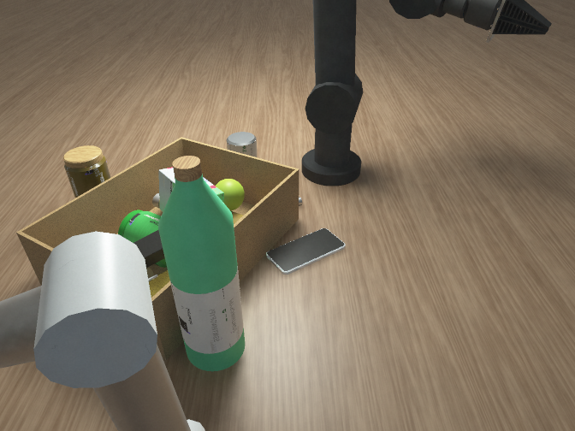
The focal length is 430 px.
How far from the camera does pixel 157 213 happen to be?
2.999 ft

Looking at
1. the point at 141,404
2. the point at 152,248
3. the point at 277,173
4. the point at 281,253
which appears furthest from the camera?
the point at 277,173

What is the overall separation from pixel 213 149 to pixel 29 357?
0.712m

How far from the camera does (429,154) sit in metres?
1.126

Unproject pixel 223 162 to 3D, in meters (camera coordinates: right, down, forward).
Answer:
(-0.137, -0.115, 0.916)

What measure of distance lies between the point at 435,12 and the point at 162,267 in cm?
71.4

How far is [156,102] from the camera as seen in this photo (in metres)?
1.459

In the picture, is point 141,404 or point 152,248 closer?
point 141,404

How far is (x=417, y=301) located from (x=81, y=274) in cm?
60.9

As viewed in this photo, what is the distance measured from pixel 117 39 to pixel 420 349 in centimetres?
219.6

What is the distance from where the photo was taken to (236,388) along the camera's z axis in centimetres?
58.2

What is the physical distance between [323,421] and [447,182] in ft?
2.160

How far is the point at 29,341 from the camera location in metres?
0.221

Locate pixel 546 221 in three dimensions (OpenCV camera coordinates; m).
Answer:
(0.515, 0.013, 0.888)

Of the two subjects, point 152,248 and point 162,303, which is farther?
point 152,248

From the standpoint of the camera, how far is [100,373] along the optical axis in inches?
8.12

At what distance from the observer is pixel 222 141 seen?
120.2 cm

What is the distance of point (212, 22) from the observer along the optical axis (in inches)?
97.39

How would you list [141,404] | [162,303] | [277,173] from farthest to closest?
1. [277,173]
2. [162,303]
3. [141,404]

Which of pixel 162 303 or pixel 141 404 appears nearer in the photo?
pixel 141 404

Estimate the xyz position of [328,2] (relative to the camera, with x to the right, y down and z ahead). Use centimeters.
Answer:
(7.7, -39.6, 80.7)

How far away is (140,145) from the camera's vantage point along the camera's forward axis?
1187mm

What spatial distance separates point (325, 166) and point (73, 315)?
86.0cm
